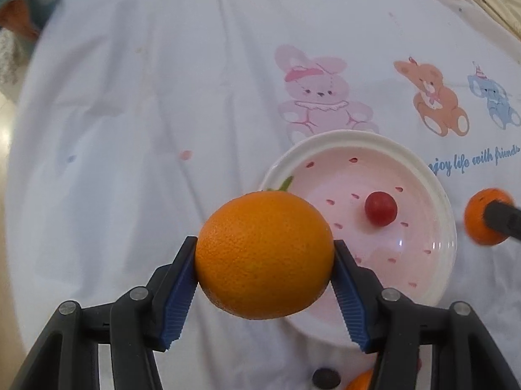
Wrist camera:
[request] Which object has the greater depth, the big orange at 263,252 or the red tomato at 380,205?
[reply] red tomato
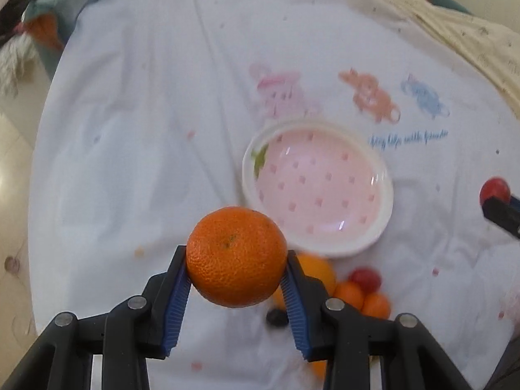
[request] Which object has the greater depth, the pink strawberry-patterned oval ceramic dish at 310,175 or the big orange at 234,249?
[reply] pink strawberry-patterned oval ceramic dish
